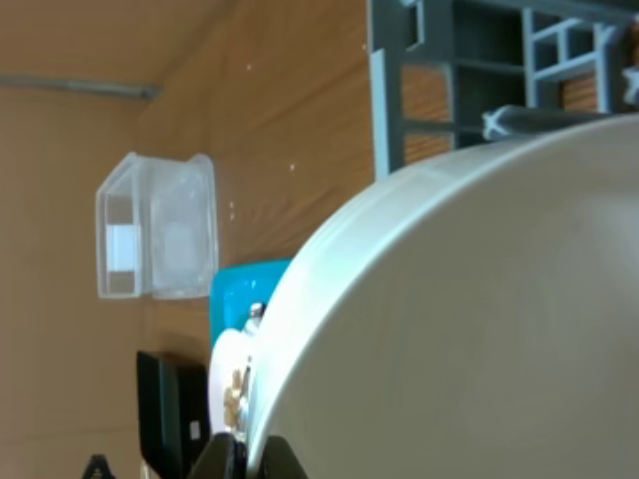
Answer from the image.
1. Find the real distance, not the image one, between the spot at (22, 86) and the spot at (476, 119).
98.9 cm
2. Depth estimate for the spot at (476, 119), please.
28.3 cm
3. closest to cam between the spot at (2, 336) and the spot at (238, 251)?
The spot at (238, 251)
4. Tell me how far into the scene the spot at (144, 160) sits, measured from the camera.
70.2 cm
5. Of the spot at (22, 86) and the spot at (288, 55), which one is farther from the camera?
The spot at (22, 86)
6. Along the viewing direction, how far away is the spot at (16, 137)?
100.4 cm
